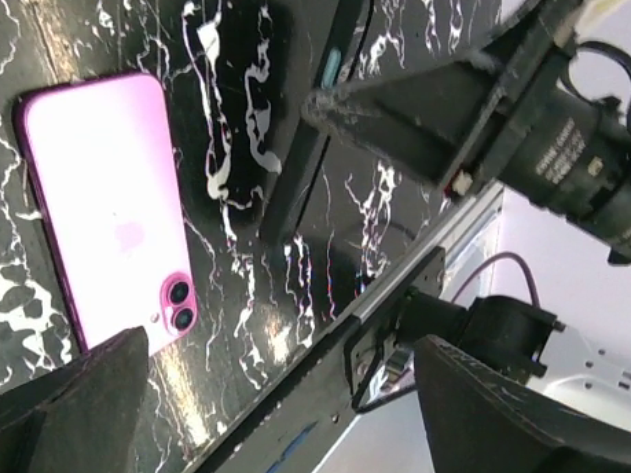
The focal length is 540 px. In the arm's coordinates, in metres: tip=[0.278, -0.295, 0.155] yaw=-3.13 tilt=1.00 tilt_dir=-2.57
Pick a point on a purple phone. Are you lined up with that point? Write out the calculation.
Purple phone: at (94, 136)
Going straight down, the gripper lands at: (23, 236)
Error right in the image ≈ 0.034 m
Error up in the image ≈ 0.039 m
Image right, in the arm's axes = (cos(yaw), sin(yaw)) = (cos(-3.13), sin(-3.13)) = (-1.000, -0.012)
Image up, in the arm's axes = (-sin(yaw), cos(yaw)) = (0.012, -1.000)
Move = error right × image right + error up × image up = 0.034 × (-1.000, -0.012) + 0.039 × (0.012, -1.000) = (-0.034, -0.039) m
Target = tip + move = (0.278, -0.295) + (-0.034, -0.039) = (0.244, -0.334) m
Distance to move = √((-0.034)² + (-0.039)²) = 0.052 m
Lined up (within 0.02 m)? 0.052 ≥ 0.02, so no
